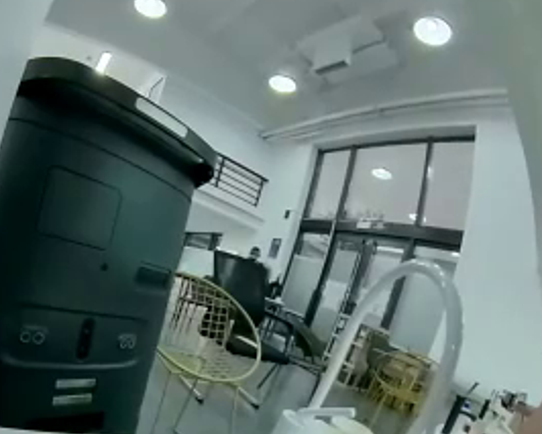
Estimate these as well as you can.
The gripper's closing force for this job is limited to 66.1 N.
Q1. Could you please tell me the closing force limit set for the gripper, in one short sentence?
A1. The gripper's closing force limit is 66.1 N.

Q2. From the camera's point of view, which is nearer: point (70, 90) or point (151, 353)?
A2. Point (70, 90).

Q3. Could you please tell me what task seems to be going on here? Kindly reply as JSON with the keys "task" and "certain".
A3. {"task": "unclear; no object is visibly being handled in this indoor space", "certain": false}

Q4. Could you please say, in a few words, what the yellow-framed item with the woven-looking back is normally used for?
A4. Sitting on

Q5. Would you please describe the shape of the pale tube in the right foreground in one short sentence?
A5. It curves up and over in an arch, like an upside-down U.

